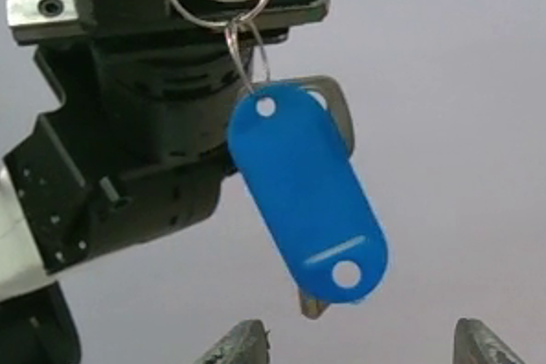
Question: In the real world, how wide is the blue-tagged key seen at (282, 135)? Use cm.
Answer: 2.0 cm.

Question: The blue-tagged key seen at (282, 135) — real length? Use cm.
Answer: 4.6 cm.

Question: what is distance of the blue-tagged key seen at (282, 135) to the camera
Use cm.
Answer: 15.6 cm.

